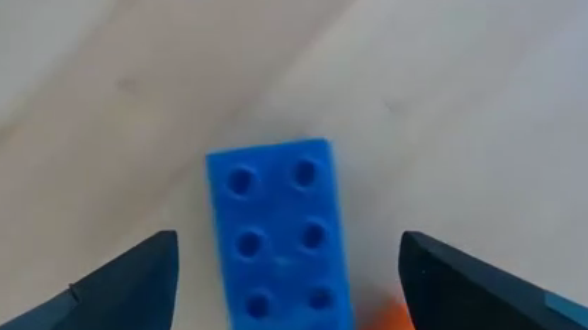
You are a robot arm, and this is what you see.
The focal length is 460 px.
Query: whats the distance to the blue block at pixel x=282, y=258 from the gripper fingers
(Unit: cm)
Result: 0.5 centimetres.
